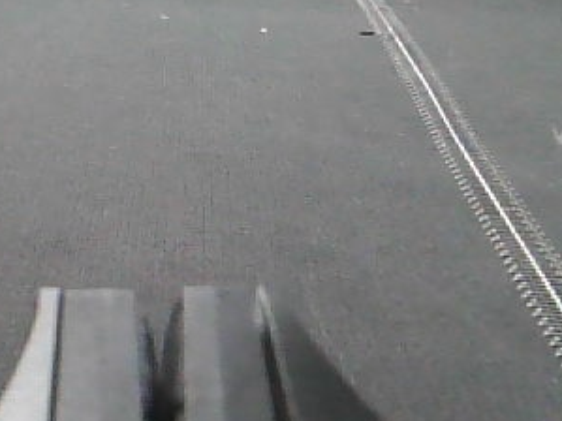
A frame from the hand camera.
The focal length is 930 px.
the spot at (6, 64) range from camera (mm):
679
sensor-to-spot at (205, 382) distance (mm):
98
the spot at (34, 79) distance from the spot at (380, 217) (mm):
290
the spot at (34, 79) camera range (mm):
655
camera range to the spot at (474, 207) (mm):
520
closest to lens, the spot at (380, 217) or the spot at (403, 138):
spot at (380, 217)
